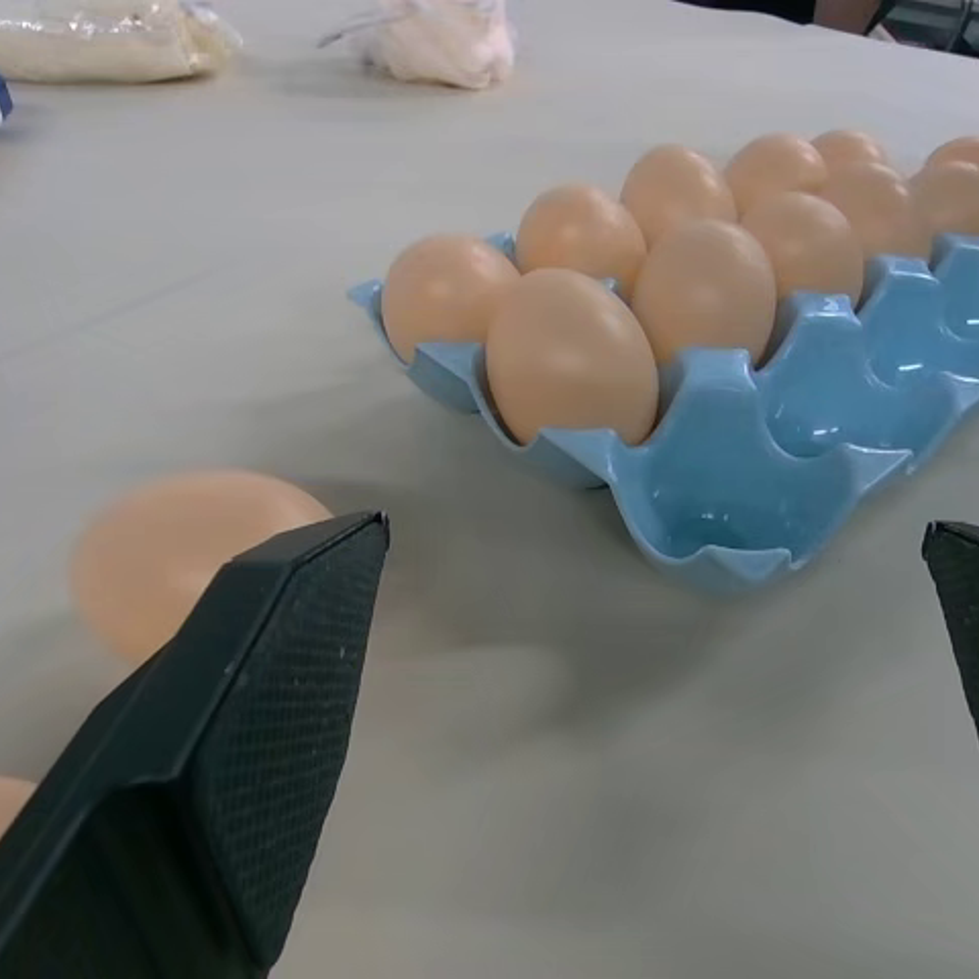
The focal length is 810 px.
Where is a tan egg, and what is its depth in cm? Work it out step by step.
Location: (149, 551)
Endpoints: (85, 617), (264, 475)
Apparent span = √((264 - 85)² + (617 - 475)²) = 228 px
Actual span ≈ 3.8 cm
Depth = focal length · actual span / apparent span = 810 · 3.8 / 228 = 13.5 cm
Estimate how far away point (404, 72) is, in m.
0.484
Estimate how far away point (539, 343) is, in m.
0.177
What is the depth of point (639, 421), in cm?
18.3
